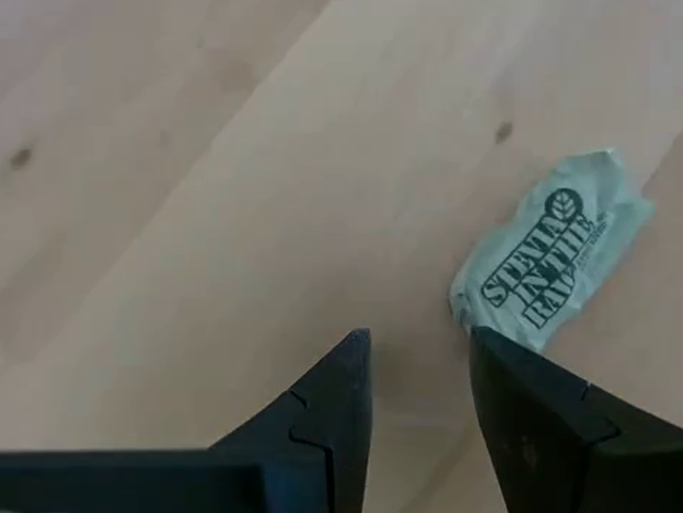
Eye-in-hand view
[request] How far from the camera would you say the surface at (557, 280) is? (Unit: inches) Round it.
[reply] approx. 4 in
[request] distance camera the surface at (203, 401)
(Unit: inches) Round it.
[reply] approx. 4 in
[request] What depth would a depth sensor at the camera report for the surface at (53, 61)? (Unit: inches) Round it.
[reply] approx. 5 in
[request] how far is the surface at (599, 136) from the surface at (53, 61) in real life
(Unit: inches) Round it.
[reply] approx. 5 in
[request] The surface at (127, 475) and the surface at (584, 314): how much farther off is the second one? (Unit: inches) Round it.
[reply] approx. 3 in
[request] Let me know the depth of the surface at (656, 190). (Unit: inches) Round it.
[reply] approx. 5 in
